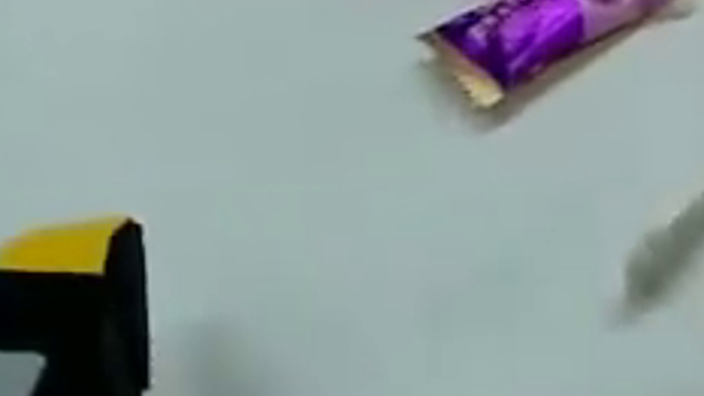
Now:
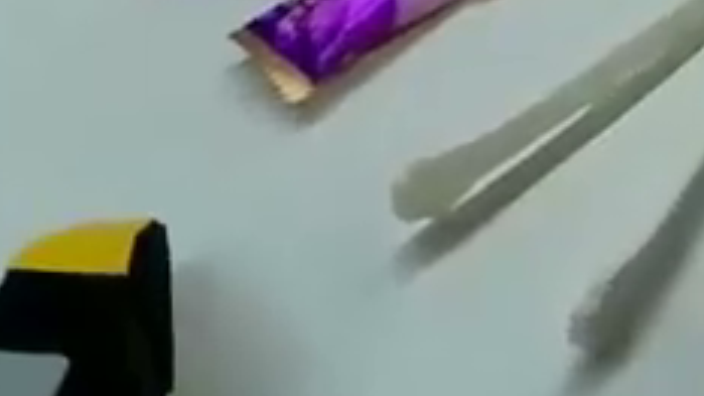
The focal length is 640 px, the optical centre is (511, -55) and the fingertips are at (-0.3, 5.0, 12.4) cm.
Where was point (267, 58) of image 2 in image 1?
[456, 62]
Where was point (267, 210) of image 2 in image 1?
[452, 210]
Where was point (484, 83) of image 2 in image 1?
[663, 103]
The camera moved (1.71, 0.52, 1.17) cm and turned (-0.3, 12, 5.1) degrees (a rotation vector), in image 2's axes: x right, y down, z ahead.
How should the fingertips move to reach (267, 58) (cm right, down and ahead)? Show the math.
Match in image 1: (456, 62)
Lens distortion: too large to triangulate
Estimated depth ≈ 16.9 cm
Right of the camera ≈ -6.9 cm
Down from the camera ≈ 3.2 cm
From the fingertips = (right, down, depth) − fingertips = (-6.9, 3.2, 16.9) − (-0.3, 5.0, 12.4) = (-6.6, -1.8, 4.5) cm
Between the fingers? no
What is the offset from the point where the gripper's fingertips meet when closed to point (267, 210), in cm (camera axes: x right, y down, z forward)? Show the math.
Match in image 1: (452, 210)
Lens distortion: too large to triangulate
Estimated depth ≈ 13.2 cm
Right of the camera ≈ -5.7 cm
Down from the camera ≈ 6.2 cm
From the fingertips = (right, down, depth) − fingertips = (-5.7, 6.2, 13.2) − (-0.3, 5.0, 12.4) = (-5.4, 1.2, 0.8) cm
Between the fingers? no
